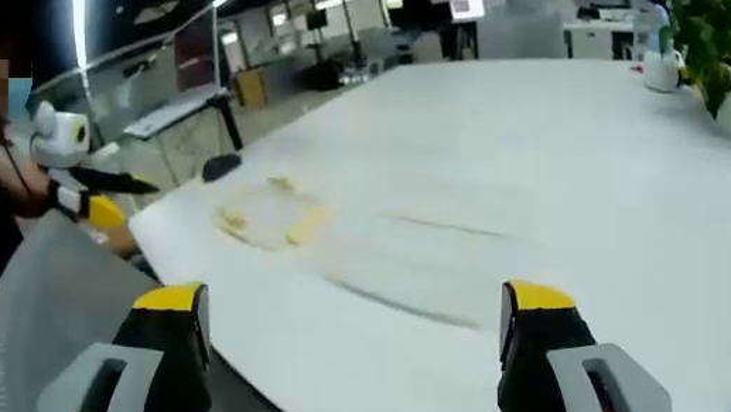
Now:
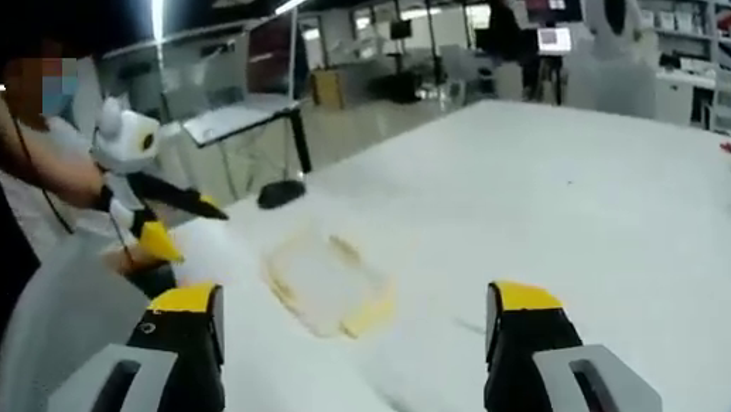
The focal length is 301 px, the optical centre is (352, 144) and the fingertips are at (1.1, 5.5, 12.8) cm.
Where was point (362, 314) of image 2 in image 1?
[303, 228]
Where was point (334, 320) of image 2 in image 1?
[281, 237]
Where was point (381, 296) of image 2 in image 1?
[318, 213]
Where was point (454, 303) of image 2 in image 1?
[391, 208]
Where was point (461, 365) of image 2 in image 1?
[402, 249]
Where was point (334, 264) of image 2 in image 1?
[274, 200]
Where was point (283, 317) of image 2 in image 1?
[236, 246]
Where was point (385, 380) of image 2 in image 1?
[332, 270]
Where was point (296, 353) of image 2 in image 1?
[252, 267]
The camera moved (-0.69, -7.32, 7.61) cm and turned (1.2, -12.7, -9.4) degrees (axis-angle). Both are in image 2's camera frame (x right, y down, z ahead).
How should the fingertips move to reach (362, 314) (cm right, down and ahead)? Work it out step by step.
In image 1: (303, 228)
Lens distortion: too large to triangulate
Depth: about 28.0 cm
Right of the camera: about 1.1 cm
Down from the camera: about 17.8 cm
Offset = (right, down, depth) - fingertips = (1.1, 17.8, 28.0) - (1.1, 5.5, 12.8) = (0.0, 12.3, 15.2) cm
Is that point where the fingertips would close? no
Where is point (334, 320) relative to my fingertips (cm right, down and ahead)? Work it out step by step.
In image 1: (281, 237)
Lens distortion: too large to triangulate
Depth: about 27.7 cm
Right of the camera: about -1.9 cm
Down from the camera: about 18.5 cm
Offset = (right, down, depth) - fingertips = (-1.9, 18.5, 27.7) - (1.1, 5.5, 12.8) = (-3.0, 13.0, 14.9) cm
Is that point where the fingertips would close? no
